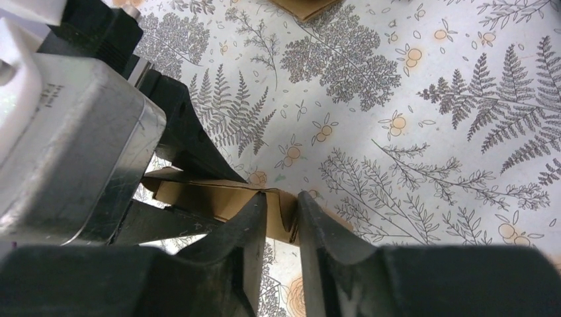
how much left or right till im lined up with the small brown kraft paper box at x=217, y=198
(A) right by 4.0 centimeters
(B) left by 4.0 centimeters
B
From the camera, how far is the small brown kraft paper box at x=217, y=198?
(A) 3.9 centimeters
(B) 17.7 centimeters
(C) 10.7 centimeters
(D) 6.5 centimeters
B
